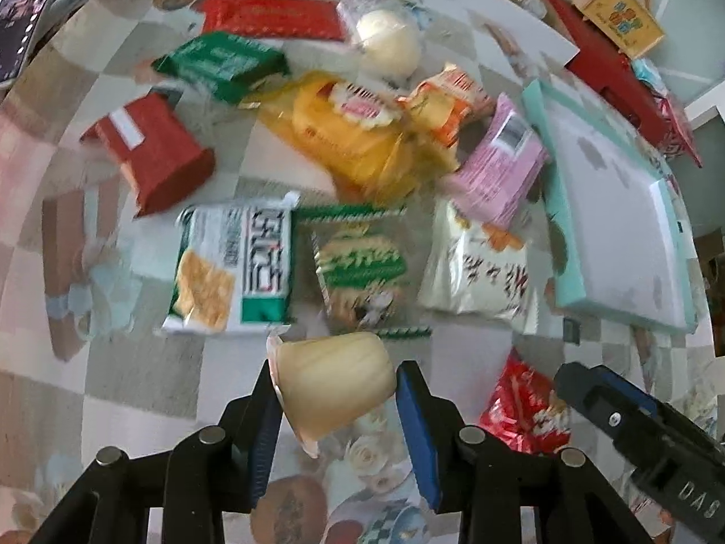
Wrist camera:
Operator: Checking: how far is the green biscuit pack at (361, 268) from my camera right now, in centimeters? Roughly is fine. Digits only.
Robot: 17
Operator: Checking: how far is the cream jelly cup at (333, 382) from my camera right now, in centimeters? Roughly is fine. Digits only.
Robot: 9
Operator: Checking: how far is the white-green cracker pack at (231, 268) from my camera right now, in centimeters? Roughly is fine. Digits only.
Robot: 15
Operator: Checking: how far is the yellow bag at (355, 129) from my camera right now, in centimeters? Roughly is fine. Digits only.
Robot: 17
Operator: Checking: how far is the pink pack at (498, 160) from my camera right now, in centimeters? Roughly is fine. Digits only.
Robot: 20
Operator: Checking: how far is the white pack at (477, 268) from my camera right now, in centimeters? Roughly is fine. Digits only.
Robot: 19
